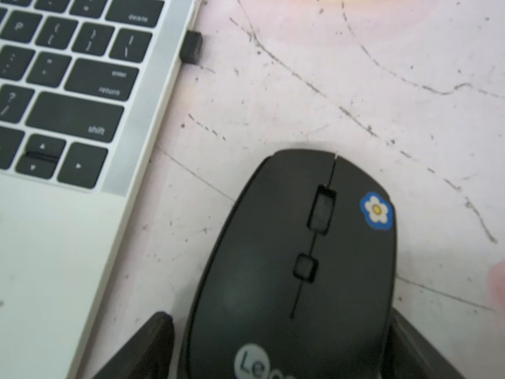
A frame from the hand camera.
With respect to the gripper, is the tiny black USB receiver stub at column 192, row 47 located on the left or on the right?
left
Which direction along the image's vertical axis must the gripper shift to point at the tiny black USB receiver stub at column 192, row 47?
up
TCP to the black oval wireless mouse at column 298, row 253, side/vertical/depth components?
right by 0.8 cm, up by 3.0 cm, forward by 0.1 cm
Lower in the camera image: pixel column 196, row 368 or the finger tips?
pixel column 196, row 368
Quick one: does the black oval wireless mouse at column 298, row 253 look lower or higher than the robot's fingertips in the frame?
higher
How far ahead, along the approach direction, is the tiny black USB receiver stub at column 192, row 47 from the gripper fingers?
~7.1 cm
